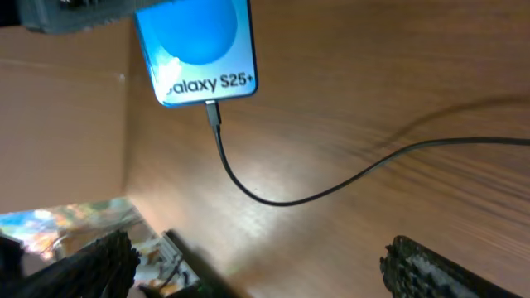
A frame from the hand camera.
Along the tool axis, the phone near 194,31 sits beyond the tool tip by 0.13 m.
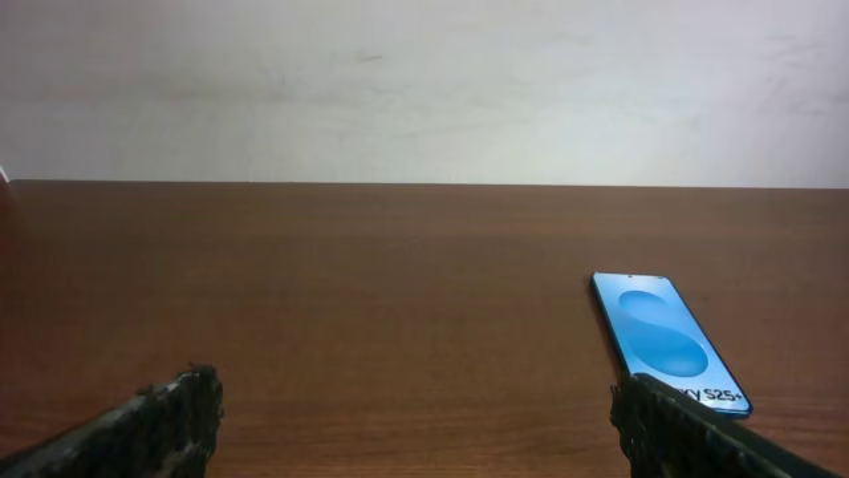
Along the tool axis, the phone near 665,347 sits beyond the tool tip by 0.20 m.
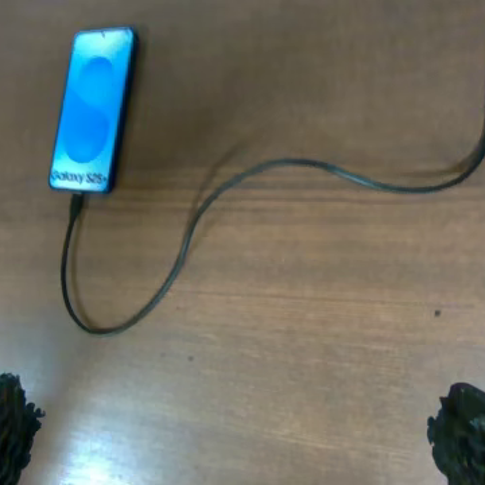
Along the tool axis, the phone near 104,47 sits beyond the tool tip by 0.39 m.
